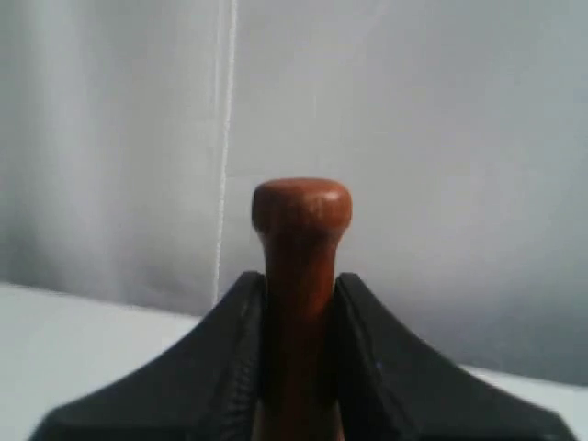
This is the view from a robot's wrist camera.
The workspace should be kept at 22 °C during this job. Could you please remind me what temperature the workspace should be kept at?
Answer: The workspace should be kept at 22 °C.
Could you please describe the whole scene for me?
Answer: A reddish-brown object that looks like a pestle stands upright between two dark gripper fingers at the bottom of the view. Behind it are a pale surface and a plain grey backdrop with a thin, light vertical line.
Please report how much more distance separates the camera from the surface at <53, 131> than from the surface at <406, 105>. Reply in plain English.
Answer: Relative to the camera, the surface at <53, 131> is deeper than the surface at <406, 105> by 8.5 cm.
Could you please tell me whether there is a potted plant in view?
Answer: No, there is no potted plant in view.
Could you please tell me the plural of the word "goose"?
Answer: Geese
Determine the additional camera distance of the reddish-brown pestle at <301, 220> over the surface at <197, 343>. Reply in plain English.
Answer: The depth offset of the reddish-brown pestle at <301, 220> relative to the surface at <197, 343> is 2.1 cm.
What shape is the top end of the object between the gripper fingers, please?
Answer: It is a rounded knob with a fairly flat top, wider than the neck just below it.
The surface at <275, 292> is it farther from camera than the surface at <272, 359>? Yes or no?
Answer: Yes
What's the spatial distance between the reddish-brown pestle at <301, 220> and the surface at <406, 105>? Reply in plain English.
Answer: The surface at <406, 105> lies at a distance from the reddish-brown pestle at <301, 220> of about 44.4 cm.
